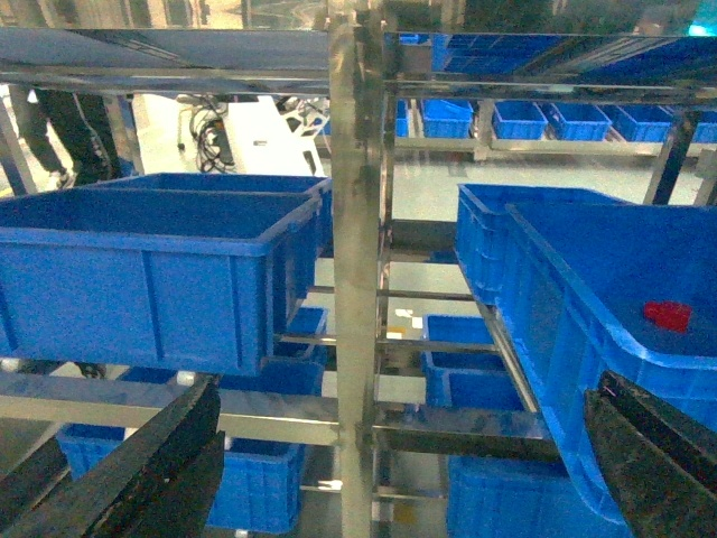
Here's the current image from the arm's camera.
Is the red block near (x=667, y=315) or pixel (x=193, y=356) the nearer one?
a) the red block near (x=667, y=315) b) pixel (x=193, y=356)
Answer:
b
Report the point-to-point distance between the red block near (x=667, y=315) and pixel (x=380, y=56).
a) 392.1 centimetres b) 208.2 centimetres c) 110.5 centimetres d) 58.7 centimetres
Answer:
d
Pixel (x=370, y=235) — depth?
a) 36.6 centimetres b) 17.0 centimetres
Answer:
a
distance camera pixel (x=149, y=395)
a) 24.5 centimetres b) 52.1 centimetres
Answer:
b
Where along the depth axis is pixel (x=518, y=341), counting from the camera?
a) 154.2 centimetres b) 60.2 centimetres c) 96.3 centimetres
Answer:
b
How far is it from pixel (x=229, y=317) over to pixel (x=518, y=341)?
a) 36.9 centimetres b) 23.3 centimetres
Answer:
a
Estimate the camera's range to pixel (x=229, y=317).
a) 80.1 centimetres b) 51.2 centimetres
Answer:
b
